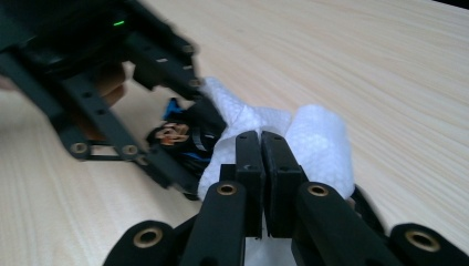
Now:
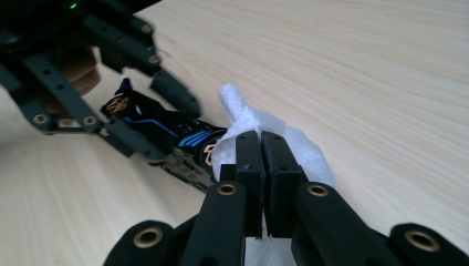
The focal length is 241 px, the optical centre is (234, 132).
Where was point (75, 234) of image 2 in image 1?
[75, 223]
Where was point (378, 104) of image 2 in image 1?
[392, 120]
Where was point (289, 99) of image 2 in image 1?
[304, 105]
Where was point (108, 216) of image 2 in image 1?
[112, 208]
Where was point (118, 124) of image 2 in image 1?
moved
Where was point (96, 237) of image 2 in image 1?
[98, 229]
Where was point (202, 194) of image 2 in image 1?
hidden
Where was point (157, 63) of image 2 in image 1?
moved
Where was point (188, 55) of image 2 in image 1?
[201, 48]
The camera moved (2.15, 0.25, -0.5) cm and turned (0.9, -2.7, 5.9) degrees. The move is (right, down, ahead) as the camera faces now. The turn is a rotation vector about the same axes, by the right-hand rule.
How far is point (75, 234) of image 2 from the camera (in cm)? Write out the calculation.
Match in image 1: (75, 223)
Lens distortion: small
With the camera's turn undone = (75, 223) rotated by (-0.9, 2.7, -5.9) degrees = (100, 240)
Shift in x = 100 − 75 = 25 px
Pixels from centre = 100 − 234 = -134 px
Depth = (focal length × move right − pixels from centre × move ahead) / shift = (241 × 2.15 − (-134) × (-0.5)) / 25 = (518.15 − 67) / 25 = 451.15 / 25 = 18.0 cm
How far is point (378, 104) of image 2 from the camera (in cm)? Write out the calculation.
Match in image 1: (392, 120)
Lens distortion: small
With the camera's turn undone = (392, 120) rotated by (-0.9, 2.7, -5.9) degrees = (407, 106)
Shift in x = 407 − 378 = 29 px
Pixels from centre = 407 − 234 = 173 px
Depth = (focal length × move right − pixels from centre × move ahead) / shift = (241 × 2.15 − 173 × (-0.5)) / 29 = (518.15 − (-86.5)) / 29 = 604.65 / 29 = 20.8 cm
